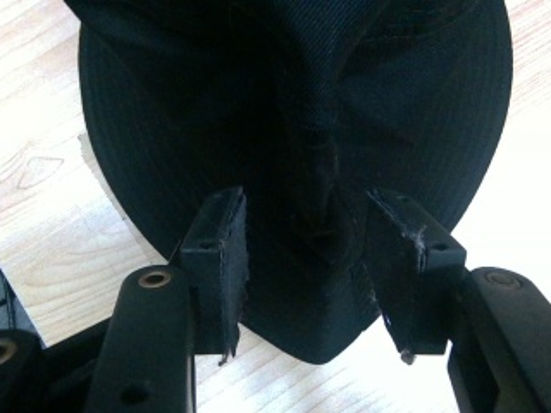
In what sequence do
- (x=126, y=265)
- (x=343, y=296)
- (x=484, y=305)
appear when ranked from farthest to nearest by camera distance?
(x=126, y=265), (x=343, y=296), (x=484, y=305)

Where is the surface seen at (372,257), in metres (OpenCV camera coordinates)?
(0.026, 0.014, 0.102)

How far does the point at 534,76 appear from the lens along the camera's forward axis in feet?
0.730

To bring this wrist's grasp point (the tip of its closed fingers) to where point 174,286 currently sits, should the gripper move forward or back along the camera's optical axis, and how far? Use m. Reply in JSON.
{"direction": "back", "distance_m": 0.043}

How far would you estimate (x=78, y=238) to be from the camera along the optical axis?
0.714ft

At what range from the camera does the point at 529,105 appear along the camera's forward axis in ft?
0.725

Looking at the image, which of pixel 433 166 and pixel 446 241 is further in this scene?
pixel 433 166

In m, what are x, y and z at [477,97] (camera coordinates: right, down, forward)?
(0.115, -0.062, 0.212)

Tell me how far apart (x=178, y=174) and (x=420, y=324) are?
0.159 meters

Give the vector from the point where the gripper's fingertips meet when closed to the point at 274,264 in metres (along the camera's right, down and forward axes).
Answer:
(-0.009, 0.022, 0.080)

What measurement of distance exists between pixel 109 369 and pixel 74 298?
0.190 metres

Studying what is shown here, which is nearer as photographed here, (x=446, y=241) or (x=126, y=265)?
(x=446, y=241)

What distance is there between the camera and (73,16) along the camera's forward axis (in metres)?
0.230

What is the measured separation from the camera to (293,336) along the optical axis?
0.195 m

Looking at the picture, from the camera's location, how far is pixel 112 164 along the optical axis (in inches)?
8.43

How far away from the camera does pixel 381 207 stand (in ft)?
0.310

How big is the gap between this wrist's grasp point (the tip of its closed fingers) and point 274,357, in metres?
0.125

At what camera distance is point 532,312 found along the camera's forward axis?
62mm

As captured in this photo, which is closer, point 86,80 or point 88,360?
point 88,360

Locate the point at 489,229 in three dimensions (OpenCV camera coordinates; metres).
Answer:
(0.124, 0.013, 0.215)

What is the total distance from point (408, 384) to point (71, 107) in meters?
0.255

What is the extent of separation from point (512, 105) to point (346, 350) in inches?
6.81

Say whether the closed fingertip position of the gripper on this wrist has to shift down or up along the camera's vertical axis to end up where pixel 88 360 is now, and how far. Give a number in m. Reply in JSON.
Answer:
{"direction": "down", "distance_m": 0.020}

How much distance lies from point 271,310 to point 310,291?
24 millimetres

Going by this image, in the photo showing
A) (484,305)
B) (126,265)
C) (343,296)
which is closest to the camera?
(484,305)

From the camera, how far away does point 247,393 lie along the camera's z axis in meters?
0.210
